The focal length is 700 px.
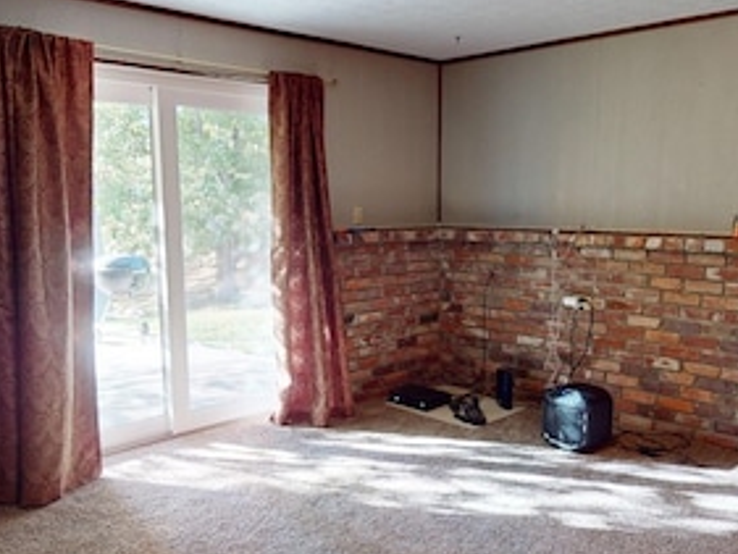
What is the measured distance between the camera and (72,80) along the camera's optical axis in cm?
313

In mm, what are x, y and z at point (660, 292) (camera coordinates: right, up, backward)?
(1602, -89, -3746)

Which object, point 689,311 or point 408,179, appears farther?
point 408,179

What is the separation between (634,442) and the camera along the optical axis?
367cm

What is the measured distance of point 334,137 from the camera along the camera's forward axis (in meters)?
4.30

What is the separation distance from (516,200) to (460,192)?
44 cm

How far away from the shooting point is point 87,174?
10.5ft

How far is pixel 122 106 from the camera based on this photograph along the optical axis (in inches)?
137

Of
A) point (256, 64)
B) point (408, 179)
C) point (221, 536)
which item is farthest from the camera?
point (408, 179)

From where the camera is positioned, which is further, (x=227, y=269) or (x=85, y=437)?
(x=227, y=269)

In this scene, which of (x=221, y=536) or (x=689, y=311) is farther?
(x=689, y=311)

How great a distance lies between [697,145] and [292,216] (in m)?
2.22

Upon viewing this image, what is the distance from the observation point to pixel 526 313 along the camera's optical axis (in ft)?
14.4

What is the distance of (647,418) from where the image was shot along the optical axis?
3.85 metres

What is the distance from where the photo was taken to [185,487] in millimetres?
3212

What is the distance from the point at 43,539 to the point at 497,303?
2908 millimetres

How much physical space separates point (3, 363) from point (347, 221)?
209 centimetres

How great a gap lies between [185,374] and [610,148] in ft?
8.91

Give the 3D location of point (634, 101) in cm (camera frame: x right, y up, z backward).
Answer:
(148, 97, -385)

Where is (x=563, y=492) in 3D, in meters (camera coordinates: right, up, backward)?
(0.88, -0.97, -3.06)

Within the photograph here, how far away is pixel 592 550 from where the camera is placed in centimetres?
255

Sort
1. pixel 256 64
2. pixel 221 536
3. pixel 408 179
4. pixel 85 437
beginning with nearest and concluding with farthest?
pixel 221 536, pixel 85 437, pixel 256 64, pixel 408 179

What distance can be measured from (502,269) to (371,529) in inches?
87.4
